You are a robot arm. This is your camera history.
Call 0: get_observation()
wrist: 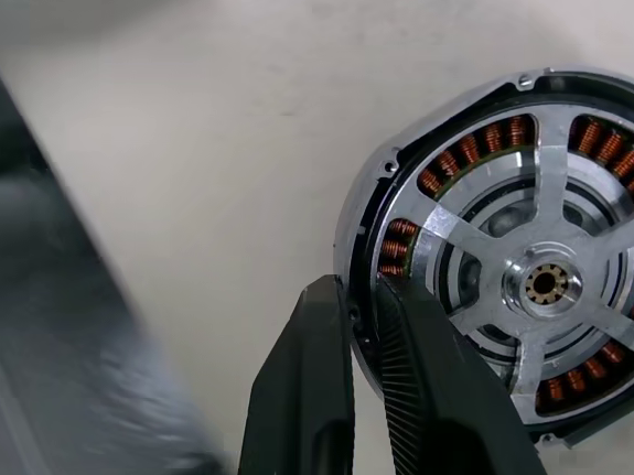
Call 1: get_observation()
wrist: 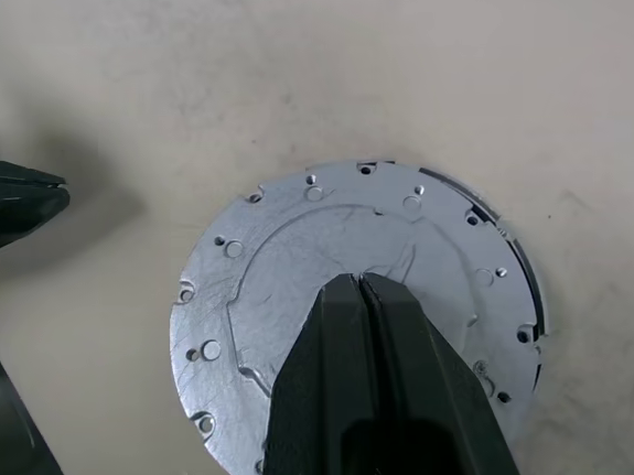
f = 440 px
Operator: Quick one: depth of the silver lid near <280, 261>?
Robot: 4 inches
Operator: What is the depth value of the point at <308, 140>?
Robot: 7 inches
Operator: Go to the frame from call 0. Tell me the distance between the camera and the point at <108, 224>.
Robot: 6 inches
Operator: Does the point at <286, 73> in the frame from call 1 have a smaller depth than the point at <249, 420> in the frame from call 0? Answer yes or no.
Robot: No
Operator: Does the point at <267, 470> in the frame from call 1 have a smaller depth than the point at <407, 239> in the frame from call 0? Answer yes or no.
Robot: Yes
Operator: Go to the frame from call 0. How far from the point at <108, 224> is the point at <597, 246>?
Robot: 6 inches
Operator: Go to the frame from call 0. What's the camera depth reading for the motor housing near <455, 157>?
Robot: 4 inches
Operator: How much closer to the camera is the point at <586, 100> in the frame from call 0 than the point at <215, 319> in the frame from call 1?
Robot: 1 inch
